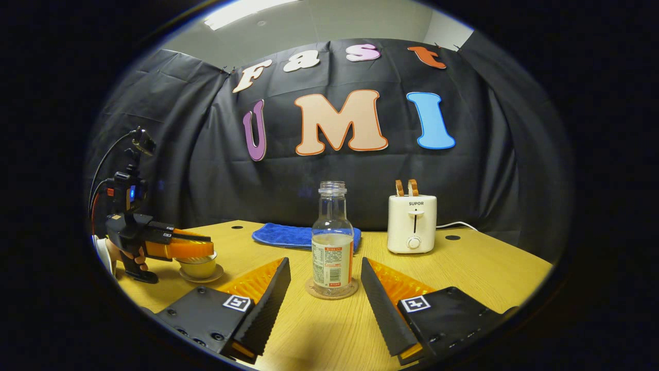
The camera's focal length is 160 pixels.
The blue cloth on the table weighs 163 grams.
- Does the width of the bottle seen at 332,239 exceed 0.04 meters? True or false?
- True.
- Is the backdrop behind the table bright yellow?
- No, the backdrop is black.
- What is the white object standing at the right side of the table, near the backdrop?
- A toaster
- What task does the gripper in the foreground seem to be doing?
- Reaching to grasp a bottle
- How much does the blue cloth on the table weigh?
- The blue cloth weighs 163 grams.
